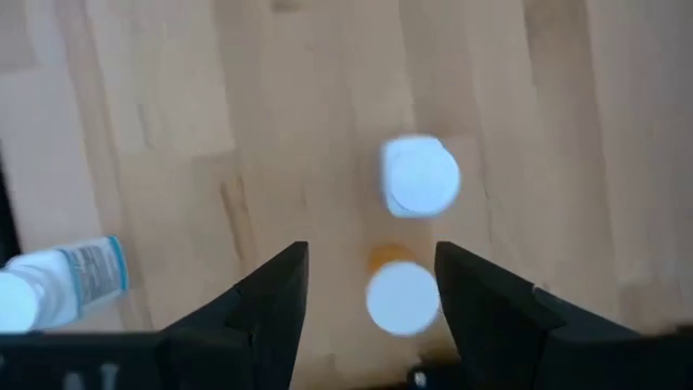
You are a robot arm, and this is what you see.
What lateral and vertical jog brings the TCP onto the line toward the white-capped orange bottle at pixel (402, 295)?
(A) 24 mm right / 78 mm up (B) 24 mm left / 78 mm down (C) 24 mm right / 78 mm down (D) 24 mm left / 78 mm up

(C)

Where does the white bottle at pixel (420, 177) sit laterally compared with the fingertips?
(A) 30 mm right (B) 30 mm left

(A)

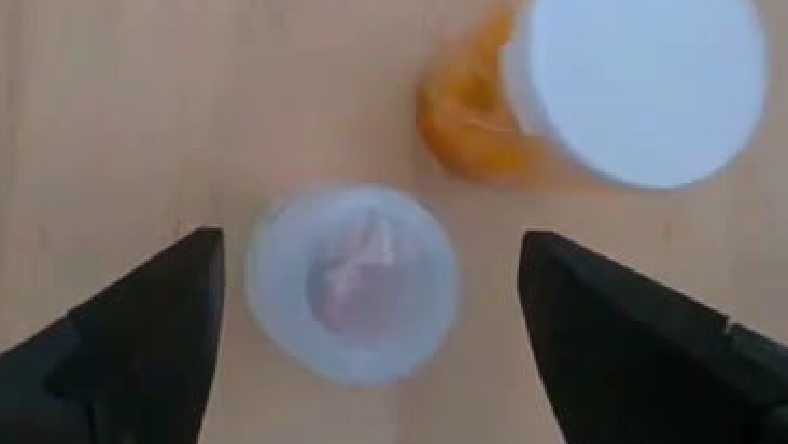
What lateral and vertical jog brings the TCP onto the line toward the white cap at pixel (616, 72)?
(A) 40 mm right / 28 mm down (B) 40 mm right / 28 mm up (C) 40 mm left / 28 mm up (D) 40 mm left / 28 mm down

(B)

